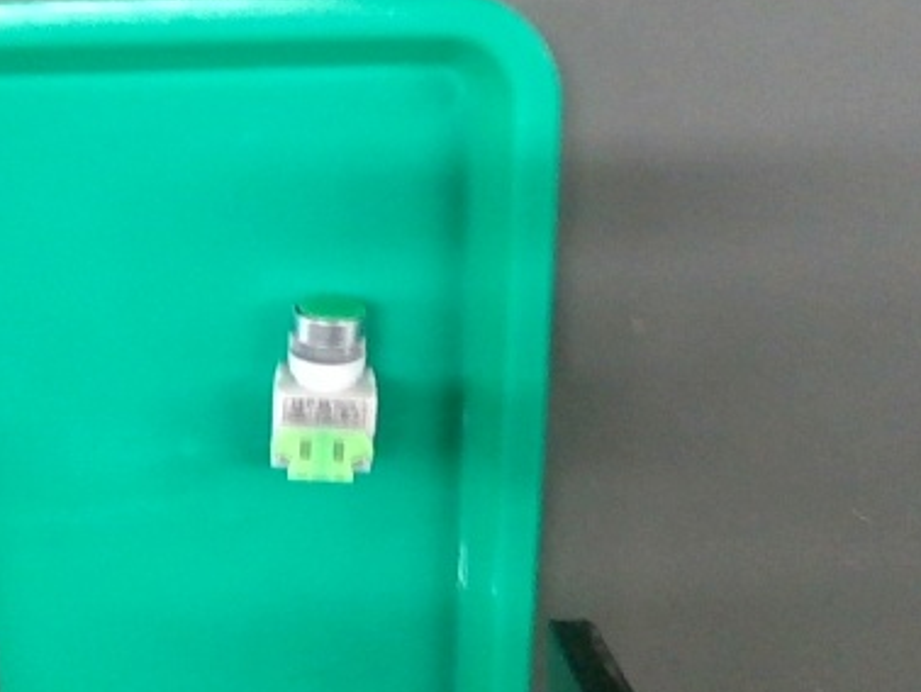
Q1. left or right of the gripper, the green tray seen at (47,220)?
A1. Left.

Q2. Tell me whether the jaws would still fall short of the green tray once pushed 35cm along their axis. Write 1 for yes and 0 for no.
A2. 0

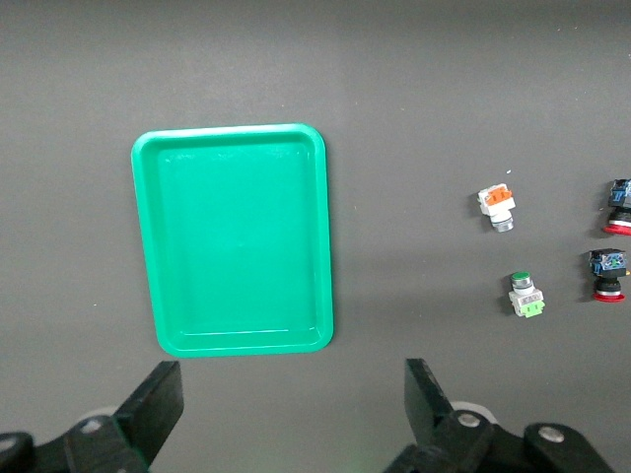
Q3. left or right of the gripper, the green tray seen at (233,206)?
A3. Left.

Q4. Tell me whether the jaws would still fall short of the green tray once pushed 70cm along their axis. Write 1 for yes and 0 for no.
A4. 0

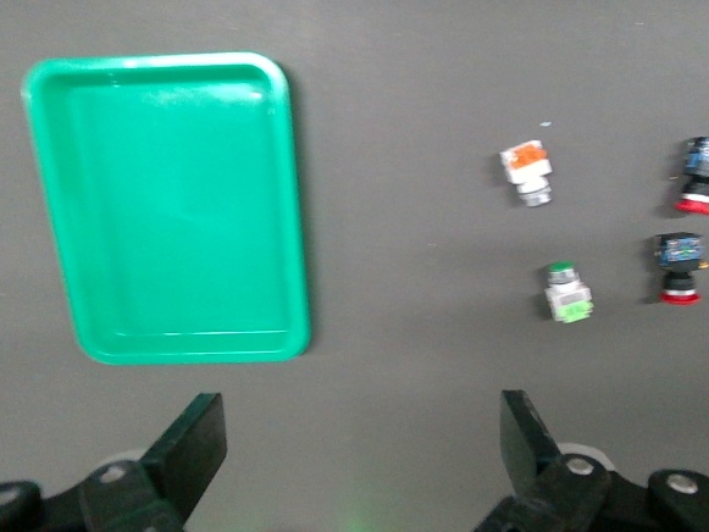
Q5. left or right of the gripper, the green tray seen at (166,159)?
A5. Left.

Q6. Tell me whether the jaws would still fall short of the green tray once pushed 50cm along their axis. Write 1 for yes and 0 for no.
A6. 0

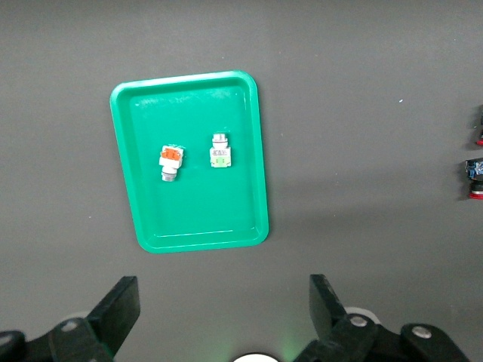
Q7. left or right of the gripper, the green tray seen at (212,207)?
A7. Left.

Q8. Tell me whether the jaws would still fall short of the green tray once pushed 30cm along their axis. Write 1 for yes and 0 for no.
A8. 1

